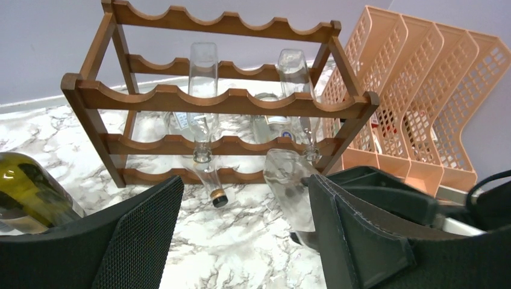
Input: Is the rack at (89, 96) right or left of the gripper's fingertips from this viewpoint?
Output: left
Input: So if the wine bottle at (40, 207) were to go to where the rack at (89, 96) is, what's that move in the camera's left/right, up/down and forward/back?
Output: 8.3 cm to the right; 14.7 cm up; 2.4 cm back
